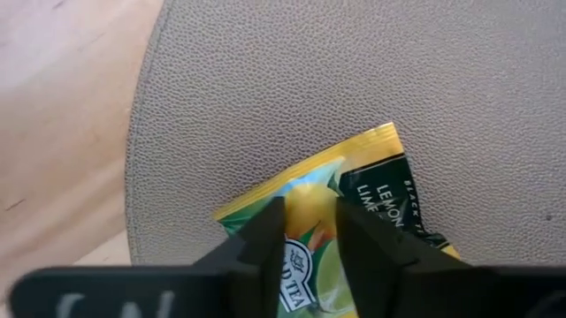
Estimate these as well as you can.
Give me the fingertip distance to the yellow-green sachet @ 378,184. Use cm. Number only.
2.7
